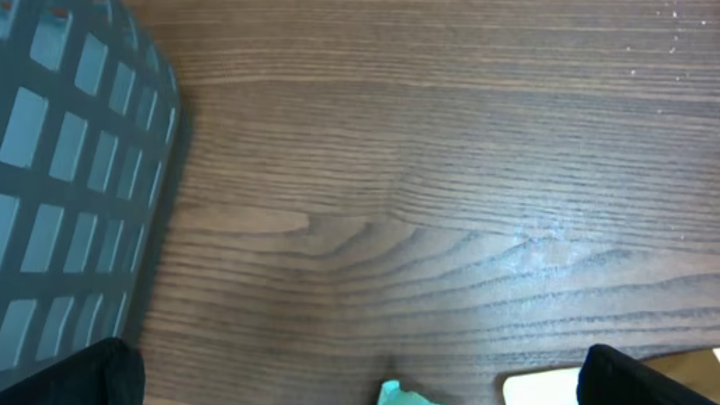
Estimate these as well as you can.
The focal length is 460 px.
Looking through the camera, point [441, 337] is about 26.0 centimeters away.
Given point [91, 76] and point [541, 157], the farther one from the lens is point [541, 157].
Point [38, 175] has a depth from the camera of 16.1 centimeters.
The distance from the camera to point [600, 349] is 9.0 centimeters.
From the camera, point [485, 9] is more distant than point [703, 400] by 22.4 centimeters.
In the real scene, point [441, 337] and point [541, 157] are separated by 12.1 centimeters, point to point.
